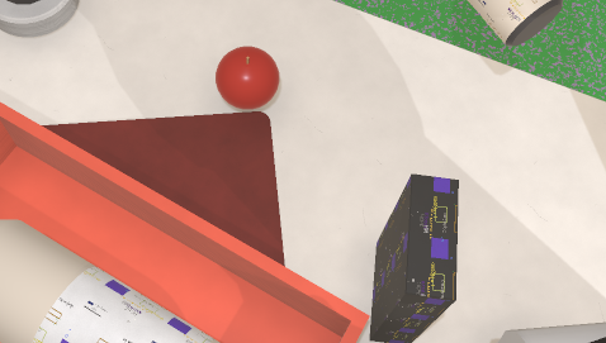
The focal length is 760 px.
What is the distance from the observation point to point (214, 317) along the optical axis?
0.722 metres

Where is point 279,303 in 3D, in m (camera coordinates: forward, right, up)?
(0.731, -0.022, -0.124)

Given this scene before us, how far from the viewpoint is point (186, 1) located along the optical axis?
863mm

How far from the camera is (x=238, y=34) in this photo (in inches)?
33.49

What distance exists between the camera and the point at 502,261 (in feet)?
2.521

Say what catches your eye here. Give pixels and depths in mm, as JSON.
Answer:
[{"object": "bottle", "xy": [80, 322], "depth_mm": 585}, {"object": "box", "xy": [416, 261], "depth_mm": 572}]

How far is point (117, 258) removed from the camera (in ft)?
2.417

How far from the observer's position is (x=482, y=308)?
0.749 m

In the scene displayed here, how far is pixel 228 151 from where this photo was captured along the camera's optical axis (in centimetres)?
79.1

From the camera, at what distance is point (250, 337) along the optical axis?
2.352 feet

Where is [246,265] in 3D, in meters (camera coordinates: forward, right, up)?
(0.686, -0.050, -0.083)
